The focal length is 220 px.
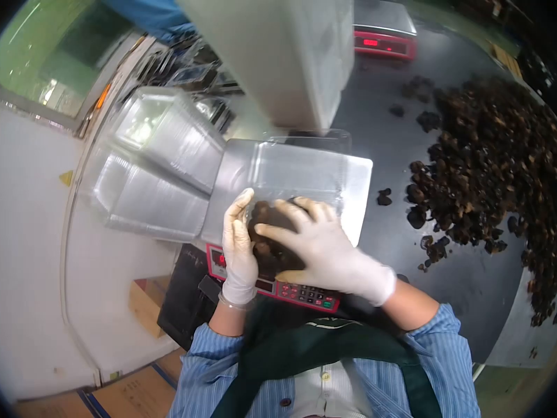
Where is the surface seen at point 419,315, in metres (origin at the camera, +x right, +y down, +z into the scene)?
(0.199, 0.148, 0.224)

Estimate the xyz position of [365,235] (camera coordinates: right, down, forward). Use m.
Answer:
(0.182, 0.055, 0.421)

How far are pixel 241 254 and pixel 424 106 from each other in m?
0.537

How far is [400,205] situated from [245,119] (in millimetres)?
442

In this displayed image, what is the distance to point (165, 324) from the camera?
776 millimetres

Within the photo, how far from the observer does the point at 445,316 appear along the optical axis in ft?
0.684

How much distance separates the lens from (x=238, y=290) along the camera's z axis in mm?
273

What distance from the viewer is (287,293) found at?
403mm

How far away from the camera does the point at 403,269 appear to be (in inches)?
15.07

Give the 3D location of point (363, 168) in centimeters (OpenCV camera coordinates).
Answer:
(14.5, -6.9, 34.2)

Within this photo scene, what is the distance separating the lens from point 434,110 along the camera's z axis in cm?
37.9

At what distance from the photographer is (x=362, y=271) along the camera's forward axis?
23.4 centimetres

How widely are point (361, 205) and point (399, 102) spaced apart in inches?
12.38

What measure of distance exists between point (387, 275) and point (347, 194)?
15.3 centimetres

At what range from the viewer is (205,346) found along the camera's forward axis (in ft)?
0.925

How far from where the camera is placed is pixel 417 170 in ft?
1.283

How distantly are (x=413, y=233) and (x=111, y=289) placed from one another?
1277 mm

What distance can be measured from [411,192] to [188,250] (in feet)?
2.700
